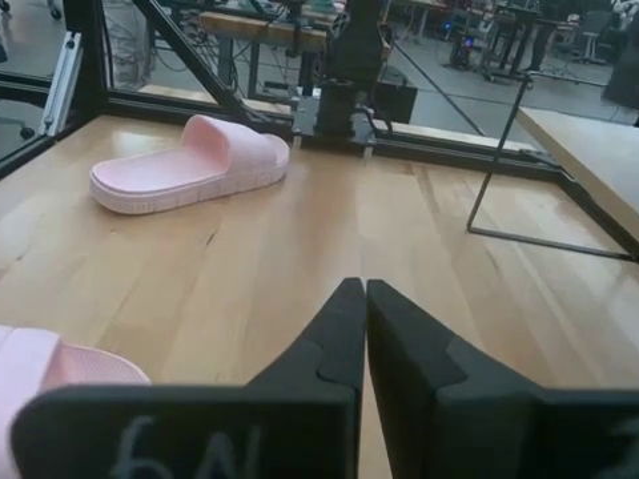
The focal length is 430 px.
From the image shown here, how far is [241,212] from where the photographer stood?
0.461 metres

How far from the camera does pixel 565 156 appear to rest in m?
0.318

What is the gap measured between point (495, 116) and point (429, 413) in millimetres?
4039

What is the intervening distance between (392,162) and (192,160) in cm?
30.1

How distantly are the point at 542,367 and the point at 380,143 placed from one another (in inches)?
16.34

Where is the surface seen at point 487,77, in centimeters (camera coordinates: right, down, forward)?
(173.5, -166.5, 443.3)

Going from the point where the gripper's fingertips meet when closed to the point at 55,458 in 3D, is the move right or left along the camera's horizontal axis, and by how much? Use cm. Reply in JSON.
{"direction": "left", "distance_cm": 3.3}

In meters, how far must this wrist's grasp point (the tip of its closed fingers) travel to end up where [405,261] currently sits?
0.327

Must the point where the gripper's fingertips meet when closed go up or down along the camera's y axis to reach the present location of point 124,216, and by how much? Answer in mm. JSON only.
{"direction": "up", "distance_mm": 41}

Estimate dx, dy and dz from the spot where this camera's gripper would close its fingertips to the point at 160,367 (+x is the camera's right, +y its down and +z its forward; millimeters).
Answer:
(-113, 64, 168)

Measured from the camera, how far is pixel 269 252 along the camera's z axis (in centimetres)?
40.6

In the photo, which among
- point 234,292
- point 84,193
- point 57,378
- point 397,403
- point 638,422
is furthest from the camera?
point 84,193

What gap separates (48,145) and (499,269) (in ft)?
1.775

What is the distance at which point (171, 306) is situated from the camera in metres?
0.325

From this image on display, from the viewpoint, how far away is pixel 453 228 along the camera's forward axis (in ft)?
1.640

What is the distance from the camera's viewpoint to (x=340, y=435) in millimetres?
35

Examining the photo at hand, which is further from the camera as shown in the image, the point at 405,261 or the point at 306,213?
the point at 306,213

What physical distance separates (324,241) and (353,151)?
0.257 metres

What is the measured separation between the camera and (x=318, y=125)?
648mm

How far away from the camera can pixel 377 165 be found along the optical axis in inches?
24.89

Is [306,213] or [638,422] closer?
[638,422]

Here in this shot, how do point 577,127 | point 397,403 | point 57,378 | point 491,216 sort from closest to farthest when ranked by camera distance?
point 397,403 → point 57,378 → point 577,127 → point 491,216

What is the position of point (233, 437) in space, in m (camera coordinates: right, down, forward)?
(-0.007, 0.016, 0.035)

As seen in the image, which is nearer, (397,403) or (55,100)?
(397,403)

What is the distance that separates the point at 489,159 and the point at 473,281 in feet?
1.076

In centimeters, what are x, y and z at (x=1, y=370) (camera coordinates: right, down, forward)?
(-14.6, 6.0, 19.9)

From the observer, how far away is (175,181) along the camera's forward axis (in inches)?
17.24
